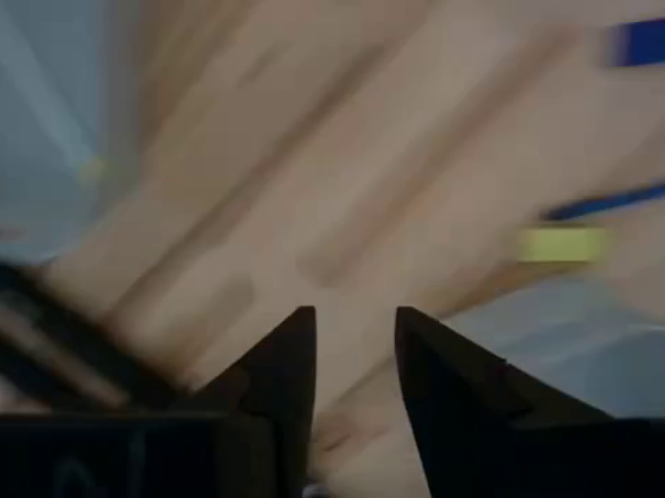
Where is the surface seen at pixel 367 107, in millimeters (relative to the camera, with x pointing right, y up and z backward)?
(20, 80, -253)

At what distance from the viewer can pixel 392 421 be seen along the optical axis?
1.081ft

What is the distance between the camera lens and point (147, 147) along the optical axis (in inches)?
10.36

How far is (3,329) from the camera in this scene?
0.305m

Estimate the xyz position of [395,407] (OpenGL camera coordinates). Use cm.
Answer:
(4.6, -11.5, -32.5)

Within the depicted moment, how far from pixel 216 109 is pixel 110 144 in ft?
0.224

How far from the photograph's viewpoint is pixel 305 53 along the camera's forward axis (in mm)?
244

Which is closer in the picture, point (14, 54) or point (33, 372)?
point (14, 54)

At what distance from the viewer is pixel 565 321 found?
11.02 inches

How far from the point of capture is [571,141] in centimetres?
25.7

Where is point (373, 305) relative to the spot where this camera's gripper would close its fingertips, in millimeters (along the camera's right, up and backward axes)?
(20, -17, -187)

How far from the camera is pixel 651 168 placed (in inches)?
10.25

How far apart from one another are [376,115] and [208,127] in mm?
97

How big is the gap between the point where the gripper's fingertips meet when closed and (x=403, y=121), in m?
0.175

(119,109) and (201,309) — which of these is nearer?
(119,109)

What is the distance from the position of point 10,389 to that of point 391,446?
28.2 centimetres

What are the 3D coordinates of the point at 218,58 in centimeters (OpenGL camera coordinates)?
(-6.3, 10.5, -24.5)

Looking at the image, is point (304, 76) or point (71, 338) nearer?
point (304, 76)

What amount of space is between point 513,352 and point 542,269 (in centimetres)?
5.5

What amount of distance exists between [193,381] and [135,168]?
15.6cm

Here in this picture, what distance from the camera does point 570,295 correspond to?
0.939 feet

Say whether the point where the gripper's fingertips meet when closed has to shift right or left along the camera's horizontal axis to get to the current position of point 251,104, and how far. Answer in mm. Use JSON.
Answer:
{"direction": "left", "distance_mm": 53}

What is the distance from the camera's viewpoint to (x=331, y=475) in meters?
0.350

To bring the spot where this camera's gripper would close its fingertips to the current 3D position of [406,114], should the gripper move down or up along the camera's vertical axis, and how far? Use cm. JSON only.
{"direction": "up", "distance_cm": 9.6}

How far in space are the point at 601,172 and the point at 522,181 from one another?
4.5 centimetres
